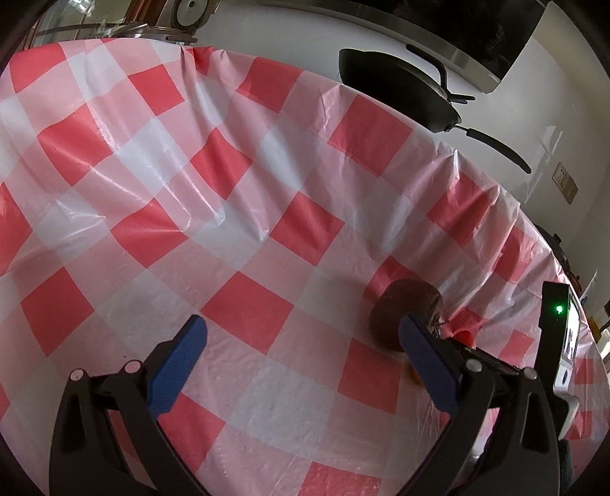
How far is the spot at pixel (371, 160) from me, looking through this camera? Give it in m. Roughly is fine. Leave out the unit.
0.19
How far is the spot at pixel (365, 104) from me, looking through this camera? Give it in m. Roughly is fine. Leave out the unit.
0.17
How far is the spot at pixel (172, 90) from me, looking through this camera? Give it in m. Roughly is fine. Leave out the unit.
0.17
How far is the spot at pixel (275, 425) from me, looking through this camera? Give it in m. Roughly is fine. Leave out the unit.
0.11
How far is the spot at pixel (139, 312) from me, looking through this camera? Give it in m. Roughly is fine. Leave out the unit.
0.13
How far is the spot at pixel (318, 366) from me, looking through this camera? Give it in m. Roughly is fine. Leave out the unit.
0.16
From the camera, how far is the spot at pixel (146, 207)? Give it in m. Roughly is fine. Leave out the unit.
0.17
